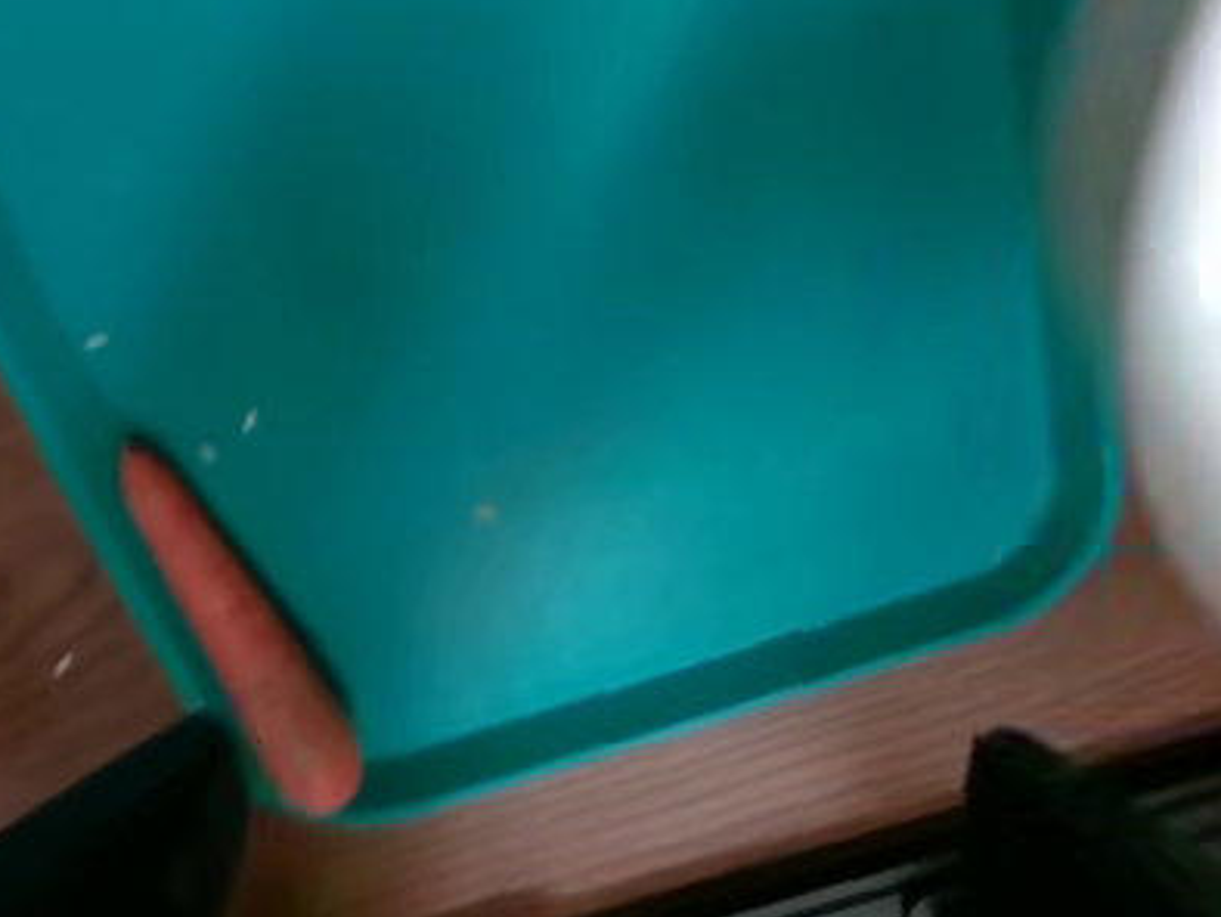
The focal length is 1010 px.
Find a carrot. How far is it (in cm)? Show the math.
Position in the image: (283, 704)
Edges: (153, 453), (340, 810)
Size in pixels = √((340 - 153)² + (810 - 453)²) = 403 px
True size ≈ 12.5 cm
Distance = focal length · true size / size in pixels = 1010 · 12.5 / 403 = 31.3 cm
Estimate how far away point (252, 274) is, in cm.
27.5
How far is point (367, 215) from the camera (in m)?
0.273
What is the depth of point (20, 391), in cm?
26.8
